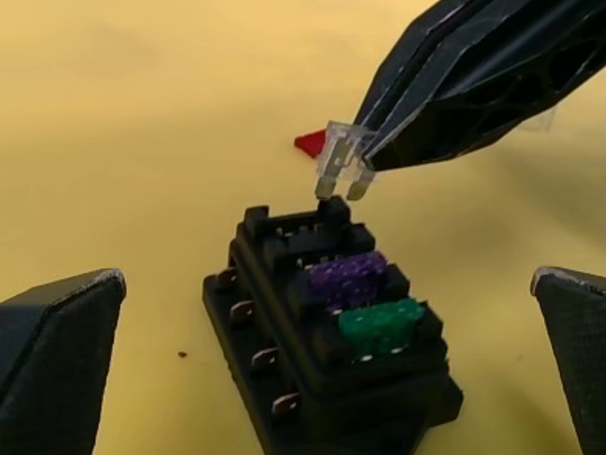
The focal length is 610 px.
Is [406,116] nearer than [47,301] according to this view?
No

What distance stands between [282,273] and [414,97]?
57 millimetres

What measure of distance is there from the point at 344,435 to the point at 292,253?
0.048 m

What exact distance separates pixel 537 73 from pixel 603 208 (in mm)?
141

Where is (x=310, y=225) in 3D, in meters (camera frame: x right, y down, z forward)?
(0.001, -0.001, 0.176)

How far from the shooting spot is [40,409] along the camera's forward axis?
0.219ft

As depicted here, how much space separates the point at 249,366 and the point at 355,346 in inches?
1.34

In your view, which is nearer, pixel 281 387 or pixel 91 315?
pixel 91 315

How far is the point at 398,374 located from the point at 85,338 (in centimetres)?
8.4

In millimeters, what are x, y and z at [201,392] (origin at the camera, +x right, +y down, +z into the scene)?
(-28, 44, 160)

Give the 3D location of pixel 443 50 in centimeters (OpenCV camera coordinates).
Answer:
(3.1, -4.0, 13.9)

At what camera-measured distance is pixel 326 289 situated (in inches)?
5.97

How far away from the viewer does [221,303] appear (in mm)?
180

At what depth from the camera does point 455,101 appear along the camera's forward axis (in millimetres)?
137

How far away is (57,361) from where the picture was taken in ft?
0.235

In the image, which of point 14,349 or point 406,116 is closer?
point 14,349

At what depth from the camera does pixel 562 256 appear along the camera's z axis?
0.740 feet

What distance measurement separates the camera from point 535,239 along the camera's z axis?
23.2 cm

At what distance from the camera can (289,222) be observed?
0.175 meters

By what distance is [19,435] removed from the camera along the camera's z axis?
0.201 ft

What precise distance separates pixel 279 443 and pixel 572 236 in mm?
150
